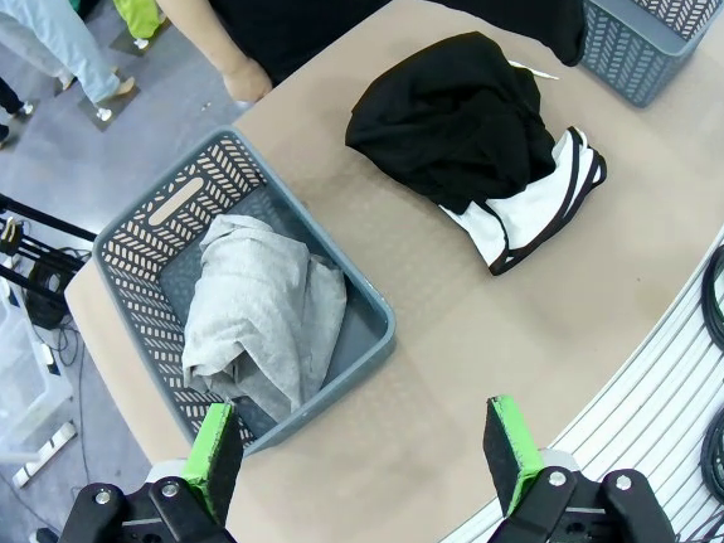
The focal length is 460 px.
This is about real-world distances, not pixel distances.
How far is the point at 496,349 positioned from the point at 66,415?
1.784 m

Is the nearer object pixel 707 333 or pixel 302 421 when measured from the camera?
pixel 302 421

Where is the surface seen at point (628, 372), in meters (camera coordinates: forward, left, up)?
(0.566, -0.383, -0.146)

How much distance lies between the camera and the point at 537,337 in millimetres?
476

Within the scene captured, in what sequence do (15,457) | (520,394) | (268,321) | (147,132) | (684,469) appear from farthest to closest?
(147,132), (15,457), (684,469), (520,394), (268,321)

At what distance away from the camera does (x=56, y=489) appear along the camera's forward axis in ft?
4.727

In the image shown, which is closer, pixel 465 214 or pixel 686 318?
pixel 465 214

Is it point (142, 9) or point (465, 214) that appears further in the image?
point (142, 9)

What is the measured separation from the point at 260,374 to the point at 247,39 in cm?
57.9

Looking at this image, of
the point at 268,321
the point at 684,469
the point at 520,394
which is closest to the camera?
the point at 268,321

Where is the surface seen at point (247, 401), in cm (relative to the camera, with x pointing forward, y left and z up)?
(51.2, 13.5, -15.4)

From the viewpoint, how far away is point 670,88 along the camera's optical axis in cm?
52.1

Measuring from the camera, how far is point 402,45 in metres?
0.616

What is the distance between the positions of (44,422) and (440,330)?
1.867m

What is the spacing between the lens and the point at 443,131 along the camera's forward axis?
0.482m

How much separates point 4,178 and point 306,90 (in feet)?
8.090

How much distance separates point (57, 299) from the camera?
1.421m

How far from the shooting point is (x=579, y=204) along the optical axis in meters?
0.476

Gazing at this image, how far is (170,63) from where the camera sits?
1.947 metres

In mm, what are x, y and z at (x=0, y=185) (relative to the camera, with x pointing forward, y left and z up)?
(2019, 2103, 490)

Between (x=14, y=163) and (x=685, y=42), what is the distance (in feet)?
9.751

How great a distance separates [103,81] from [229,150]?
1.792 meters

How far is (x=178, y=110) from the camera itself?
183.8 cm
